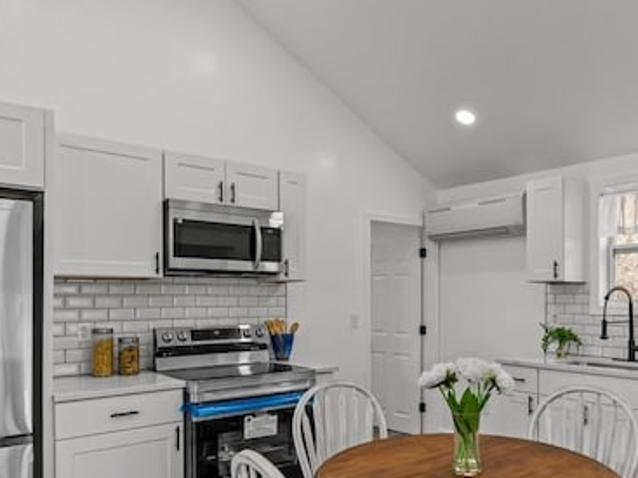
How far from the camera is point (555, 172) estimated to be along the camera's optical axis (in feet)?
14.8

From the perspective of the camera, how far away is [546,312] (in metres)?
4.45

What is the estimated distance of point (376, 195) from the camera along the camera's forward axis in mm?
4995

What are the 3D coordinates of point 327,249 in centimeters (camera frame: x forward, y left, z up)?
(463, -8, -9)

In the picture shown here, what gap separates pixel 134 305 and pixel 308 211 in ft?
5.06

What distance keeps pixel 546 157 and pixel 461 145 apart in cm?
69

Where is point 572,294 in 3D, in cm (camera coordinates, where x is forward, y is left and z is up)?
(428, -197, -43)

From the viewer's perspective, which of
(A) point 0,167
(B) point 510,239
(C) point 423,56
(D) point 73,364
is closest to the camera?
(A) point 0,167

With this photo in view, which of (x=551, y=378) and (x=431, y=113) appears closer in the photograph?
(x=551, y=378)

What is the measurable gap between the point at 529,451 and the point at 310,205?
2893mm

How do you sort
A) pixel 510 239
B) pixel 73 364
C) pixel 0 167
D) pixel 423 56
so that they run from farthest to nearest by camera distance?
pixel 510 239 > pixel 423 56 > pixel 73 364 > pixel 0 167

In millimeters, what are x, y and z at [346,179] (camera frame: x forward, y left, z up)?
(4815, -243, 480)

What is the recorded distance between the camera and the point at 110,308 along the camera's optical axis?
357 centimetres

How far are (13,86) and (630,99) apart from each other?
3.66 metres

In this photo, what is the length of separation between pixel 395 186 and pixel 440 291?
42.8 inches

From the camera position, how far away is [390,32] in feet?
13.0

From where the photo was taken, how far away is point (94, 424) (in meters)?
2.84

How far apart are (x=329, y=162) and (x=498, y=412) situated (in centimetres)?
236

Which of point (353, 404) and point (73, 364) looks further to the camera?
point (73, 364)

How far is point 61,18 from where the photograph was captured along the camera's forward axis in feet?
11.8

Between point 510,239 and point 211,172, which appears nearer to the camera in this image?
point 211,172

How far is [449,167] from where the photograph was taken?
5.10m

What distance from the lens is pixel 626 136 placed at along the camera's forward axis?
3.89 meters
